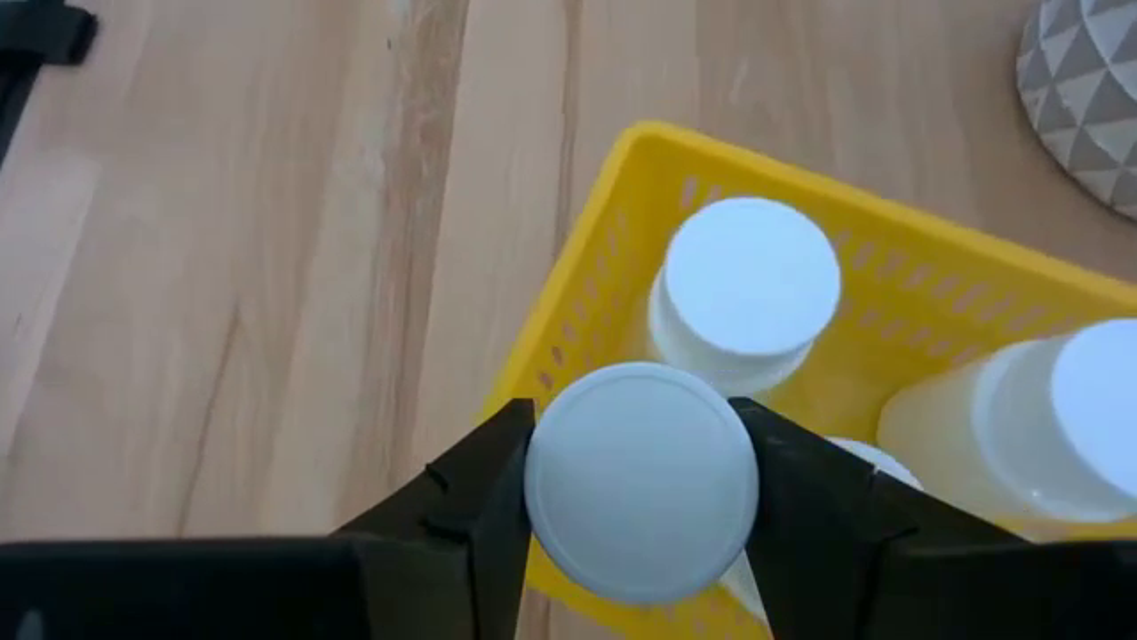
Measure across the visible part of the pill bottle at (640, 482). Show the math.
Actual span ≈ 3.6 cm
Endpoints: (634, 362), (648, 605)
Span in the image = √((648 − 634)² + (605 − 362)²) = 243 px
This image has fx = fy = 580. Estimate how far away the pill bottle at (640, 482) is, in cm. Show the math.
Depth = focal length × actual span / span in the image = 580 × 3.6 / 243 = 8.6 cm
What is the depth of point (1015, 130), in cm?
20.1
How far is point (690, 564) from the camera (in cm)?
8.5
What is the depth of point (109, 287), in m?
0.208
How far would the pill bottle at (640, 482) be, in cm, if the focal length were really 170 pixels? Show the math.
Depth = focal length × actual span / span in the image = 170 × 3.6 / 243 = 2.5 cm
